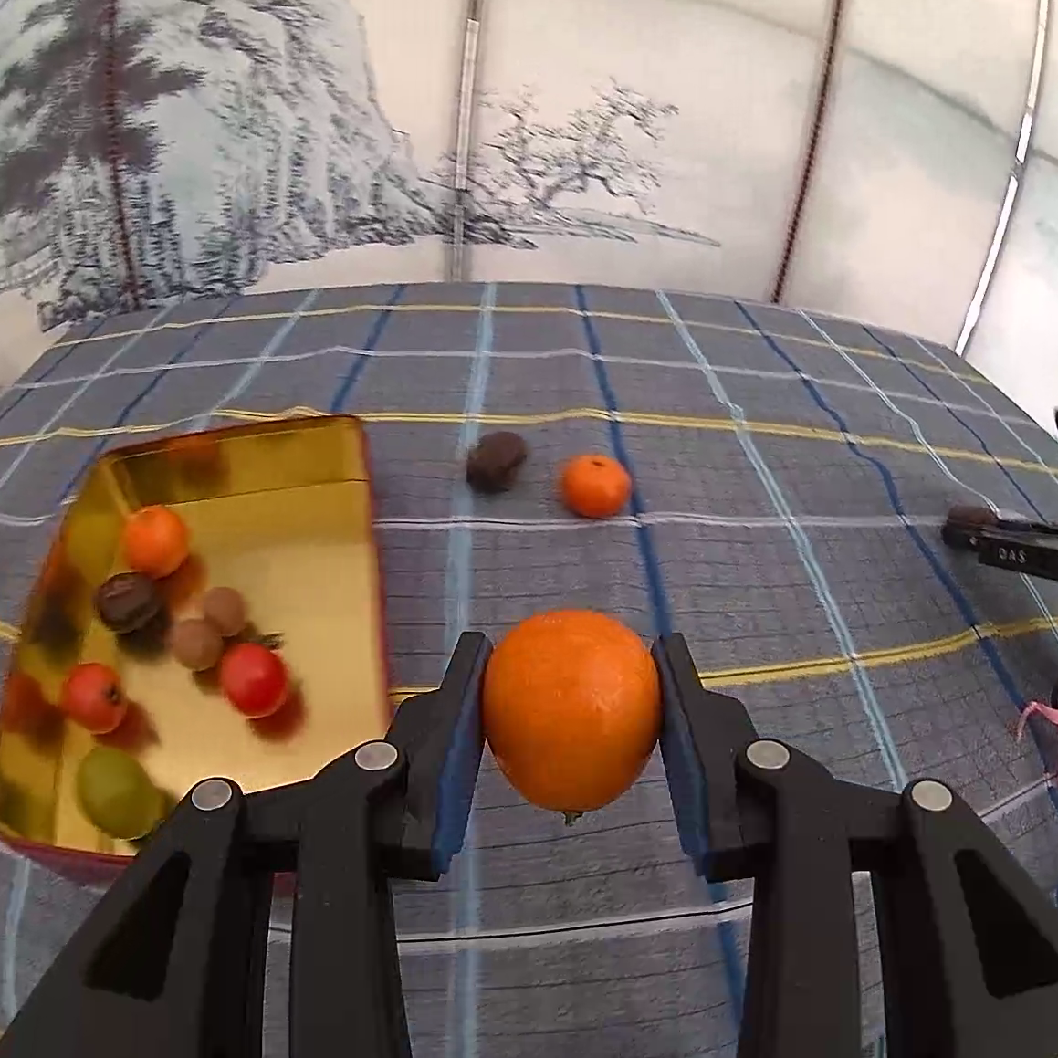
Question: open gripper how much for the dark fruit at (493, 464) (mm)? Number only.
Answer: 33

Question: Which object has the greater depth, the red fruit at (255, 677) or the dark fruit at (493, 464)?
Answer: dark fruit

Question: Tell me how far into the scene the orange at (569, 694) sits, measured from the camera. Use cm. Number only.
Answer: 9.0

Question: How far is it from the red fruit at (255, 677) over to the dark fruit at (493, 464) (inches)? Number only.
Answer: 7.0

